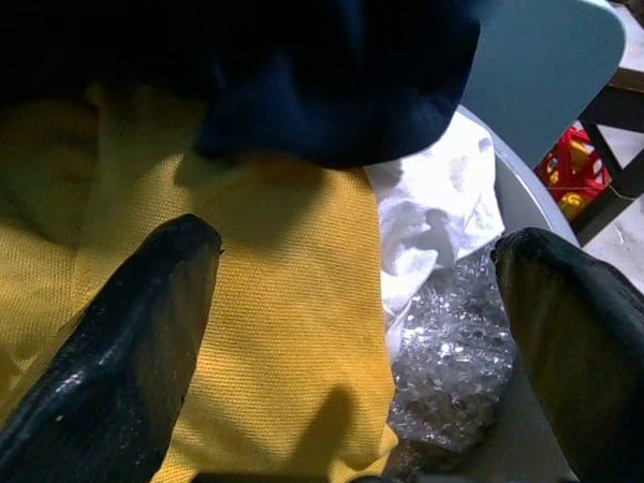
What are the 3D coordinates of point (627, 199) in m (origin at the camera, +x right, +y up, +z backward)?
(0.521, 0.072, -0.723)

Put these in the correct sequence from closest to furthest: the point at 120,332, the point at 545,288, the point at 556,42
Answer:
the point at 120,332, the point at 545,288, the point at 556,42

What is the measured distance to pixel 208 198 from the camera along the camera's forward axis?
0.130 m

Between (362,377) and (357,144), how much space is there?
0.076m

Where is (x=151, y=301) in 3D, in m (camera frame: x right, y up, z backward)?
(-0.027, -0.009, -0.067)

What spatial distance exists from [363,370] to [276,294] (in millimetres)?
41

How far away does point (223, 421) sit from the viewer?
119mm

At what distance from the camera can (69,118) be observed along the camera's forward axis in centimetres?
13.8

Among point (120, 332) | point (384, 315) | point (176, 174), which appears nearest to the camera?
point (120, 332)

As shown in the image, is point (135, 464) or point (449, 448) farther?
point (449, 448)

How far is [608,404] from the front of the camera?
0.066 meters

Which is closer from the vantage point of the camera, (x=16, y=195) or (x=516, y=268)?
(x=516, y=268)

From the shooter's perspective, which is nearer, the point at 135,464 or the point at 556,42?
the point at 135,464

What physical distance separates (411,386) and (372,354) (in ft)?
0.171

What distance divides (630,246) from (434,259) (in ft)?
3.374

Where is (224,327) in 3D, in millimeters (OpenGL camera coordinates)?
(-28, -25, -122)

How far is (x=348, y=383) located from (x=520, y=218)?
13.7 centimetres

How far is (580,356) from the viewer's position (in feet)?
0.236

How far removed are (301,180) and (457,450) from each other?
147 mm

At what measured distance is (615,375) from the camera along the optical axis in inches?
2.52

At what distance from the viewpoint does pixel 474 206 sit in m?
0.186

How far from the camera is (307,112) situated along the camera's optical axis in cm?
12.8

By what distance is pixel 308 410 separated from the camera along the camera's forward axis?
5.09 inches
